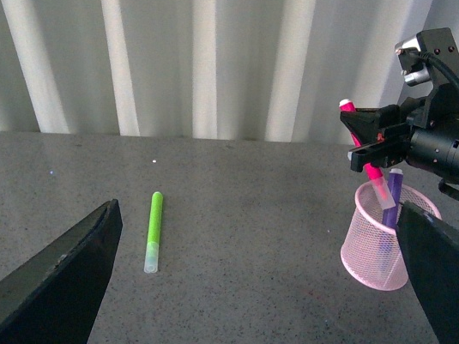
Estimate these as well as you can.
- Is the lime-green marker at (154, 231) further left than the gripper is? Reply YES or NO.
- YES
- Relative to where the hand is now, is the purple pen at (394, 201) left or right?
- Right
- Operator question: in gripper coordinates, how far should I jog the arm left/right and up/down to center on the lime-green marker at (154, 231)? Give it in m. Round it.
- Left 0.10 metres; down 0.26 metres
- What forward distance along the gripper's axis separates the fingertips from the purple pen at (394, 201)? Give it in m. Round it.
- ~0.22 metres
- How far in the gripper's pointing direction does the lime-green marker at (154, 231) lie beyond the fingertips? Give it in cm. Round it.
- ~25 centimetres
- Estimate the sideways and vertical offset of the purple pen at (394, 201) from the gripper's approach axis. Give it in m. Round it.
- Right 0.18 metres; down 0.18 metres
